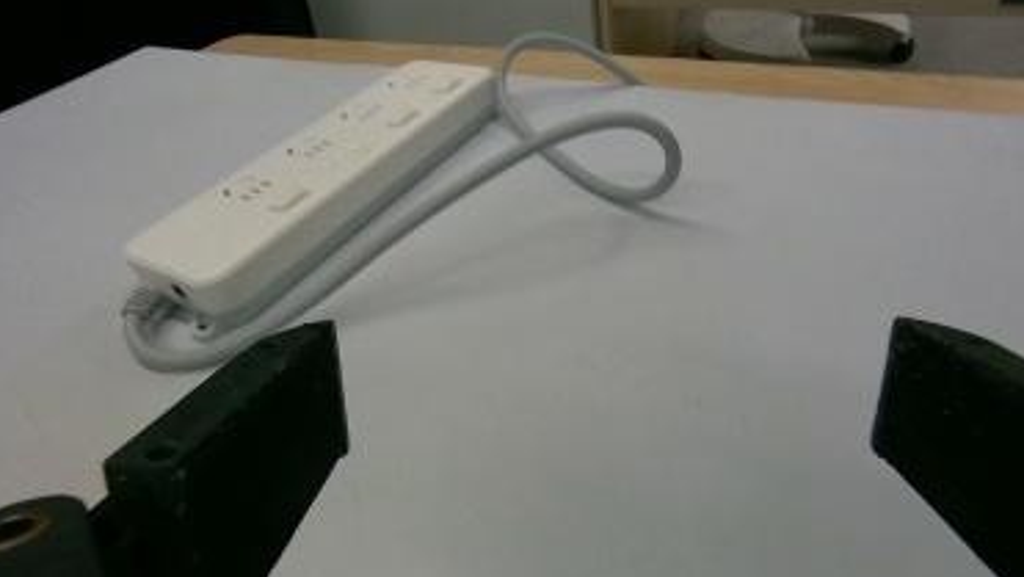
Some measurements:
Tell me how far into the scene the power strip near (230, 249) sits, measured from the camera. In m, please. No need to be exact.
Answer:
0.26 m.
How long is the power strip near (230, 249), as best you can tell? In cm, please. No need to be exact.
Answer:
21 cm.
